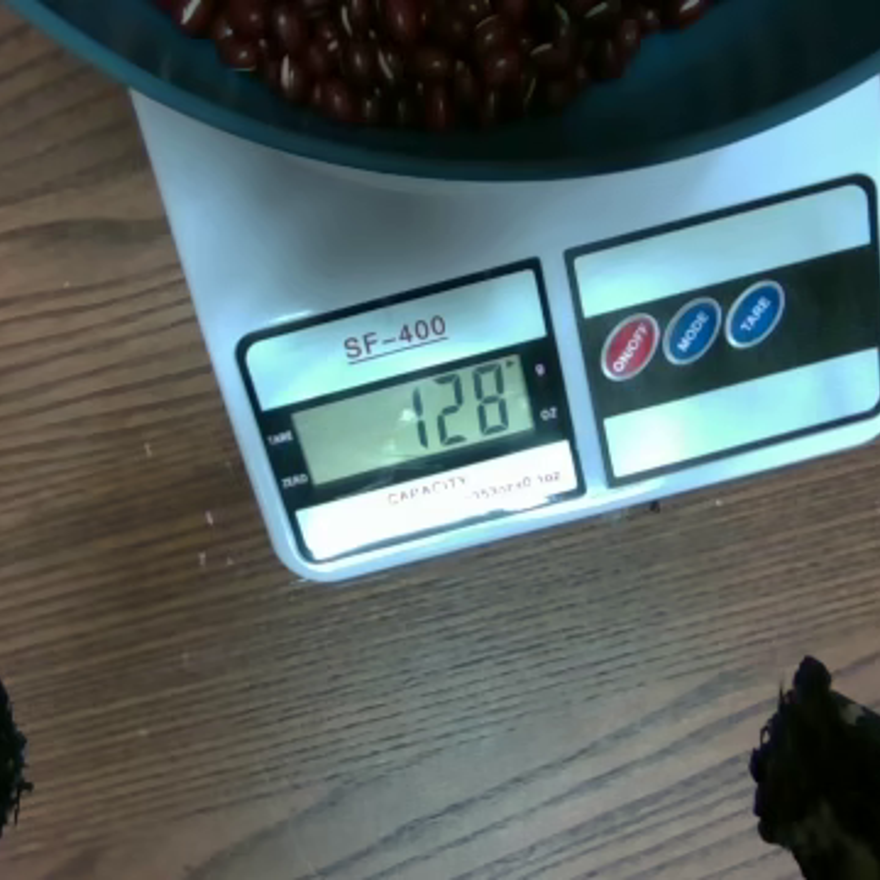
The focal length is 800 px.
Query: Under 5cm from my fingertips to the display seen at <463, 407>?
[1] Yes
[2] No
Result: [2] No
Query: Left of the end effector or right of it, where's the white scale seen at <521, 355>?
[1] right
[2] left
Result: [1] right
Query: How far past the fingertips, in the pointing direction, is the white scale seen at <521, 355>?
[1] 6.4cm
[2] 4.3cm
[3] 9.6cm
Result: [3] 9.6cm
